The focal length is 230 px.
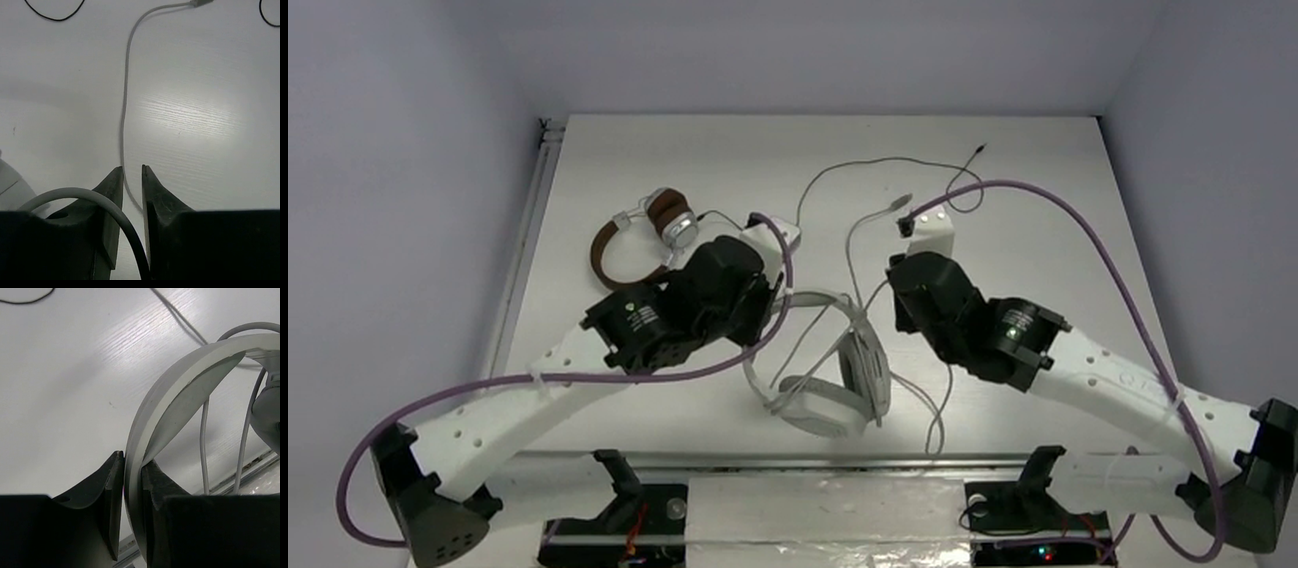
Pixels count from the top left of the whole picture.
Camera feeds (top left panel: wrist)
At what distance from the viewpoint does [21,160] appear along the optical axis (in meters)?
0.338

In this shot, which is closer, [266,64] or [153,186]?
[153,186]

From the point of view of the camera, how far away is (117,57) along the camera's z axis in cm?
36.2

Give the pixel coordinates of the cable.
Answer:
(75, 194)

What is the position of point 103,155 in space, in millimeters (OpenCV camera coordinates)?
(-53, 23, 342)

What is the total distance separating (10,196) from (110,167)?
0.149 m

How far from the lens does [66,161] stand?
33.9 centimetres

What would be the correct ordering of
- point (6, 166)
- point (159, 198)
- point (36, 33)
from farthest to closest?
point (36, 33) → point (6, 166) → point (159, 198)

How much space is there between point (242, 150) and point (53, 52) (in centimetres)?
33.1

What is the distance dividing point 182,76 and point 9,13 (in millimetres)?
295

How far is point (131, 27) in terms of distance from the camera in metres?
0.370

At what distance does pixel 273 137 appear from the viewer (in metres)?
0.351

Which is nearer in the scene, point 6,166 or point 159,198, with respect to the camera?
point 159,198

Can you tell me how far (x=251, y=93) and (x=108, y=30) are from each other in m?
0.248

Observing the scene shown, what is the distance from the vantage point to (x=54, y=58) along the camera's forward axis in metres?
0.360

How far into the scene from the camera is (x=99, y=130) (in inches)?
13.64

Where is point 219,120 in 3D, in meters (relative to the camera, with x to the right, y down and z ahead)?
(0.121, -0.029, 0.353)

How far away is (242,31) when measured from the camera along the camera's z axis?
373 mm
